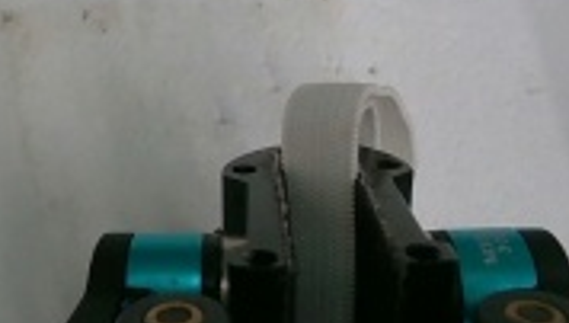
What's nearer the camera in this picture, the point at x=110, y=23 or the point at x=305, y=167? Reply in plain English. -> the point at x=305, y=167
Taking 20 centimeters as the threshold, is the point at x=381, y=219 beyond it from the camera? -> No
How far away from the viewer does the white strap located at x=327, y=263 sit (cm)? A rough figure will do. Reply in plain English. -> Depth: 9 centimeters.
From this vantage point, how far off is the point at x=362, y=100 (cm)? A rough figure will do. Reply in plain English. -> 11 centimeters or so.
